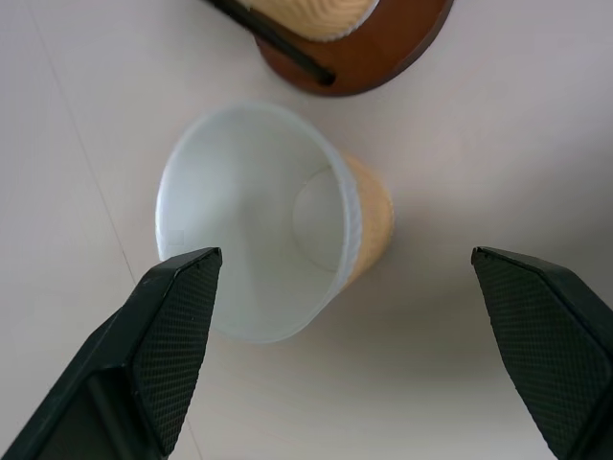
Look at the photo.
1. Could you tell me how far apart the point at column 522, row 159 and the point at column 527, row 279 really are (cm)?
In the real scene, the point at column 522, row 159 and the point at column 527, row 279 are separated by 9.7 cm, point to point.
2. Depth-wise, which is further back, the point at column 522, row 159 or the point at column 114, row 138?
Comparing the point at column 114, row 138 and the point at column 522, row 159, the more distant object is the point at column 114, row 138.
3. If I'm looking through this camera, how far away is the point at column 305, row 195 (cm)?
The z-distance from the camera to the point at column 305, row 195 is 18.6 cm.
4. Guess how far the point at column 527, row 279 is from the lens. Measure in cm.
Seen from the camera, the point at column 527, row 279 lies at a depth of 7.9 cm.
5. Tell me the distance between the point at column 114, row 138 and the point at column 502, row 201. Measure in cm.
As the crow flies, the point at column 114, row 138 to the point at column 502, row 201 is 24.9 cm.
